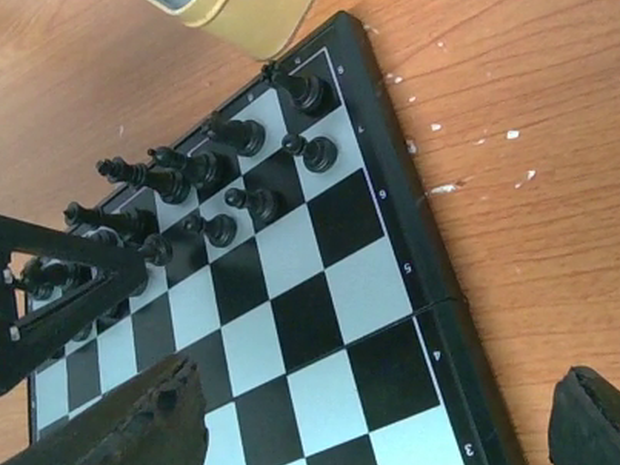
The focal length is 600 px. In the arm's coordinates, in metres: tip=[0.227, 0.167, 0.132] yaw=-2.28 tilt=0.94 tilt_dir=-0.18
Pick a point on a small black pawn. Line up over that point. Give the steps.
Small black pawn: pixel (319, 151)
Spot straight below the gripper: (605, 375)
Offset right in the picture ≈ -0.099 m
Offset up in the picture ≈ 0.089 m
Picture right, in the arm's axes = (cos(yaw), sin(yaw)) = (cos(-2.28), sin(-2.28)) = (-0.651, -0.759)
Picture up, in the arm's axes = (-sin(yaw), cos(yaw)) = (0.759, -0.651)
Move = offset right × picture right + offset up × picture up = -0.099 × (-0.651, -0.759) + 0.089 × (0.759, -0.651) = (0.132, 0.017) m
Goal = tip + move = (0.227, 0.167) + (0.132, 0.017) = (0.359, 0.184) m
Distance to move = √(0.132² + 0.017²) = 0.133 m
Lined up before moving (within 0.02 m)? 0.133 ≥ 0.02, so no
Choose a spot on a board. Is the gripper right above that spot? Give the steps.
Board: pixel (363, 439)
Spot straight below the gripper: (605, 375)
Offset right in the picture ≈ -0.083 m
Offset up in the picture ≈ -0.022 m
Picture right, in the arm's axes = (cos(yaw), sin(yaw)) = (cos(-2.28), sin(-2.28)) = (-0.651, -0.759)
Picture up, in the arm's axes = (-sin(yaw), cos(yaw)) = (0.759, -0.651)
Move = offset right × picture right + offset up × picture up = -0.083 × (-0.651, -0.759) + (-0.022) × (0.759, -0.651) = (0.037, 0.077) m
Goal = tip + move = (0.227, 0.167) + (0.037, 0.077) = (0.264, 0.244) m
Distance to move = √(0.037² + 0.077²) = 0.085 m
Lined up (within 0.02 m)? 0.085 ≥ 0.02, so no
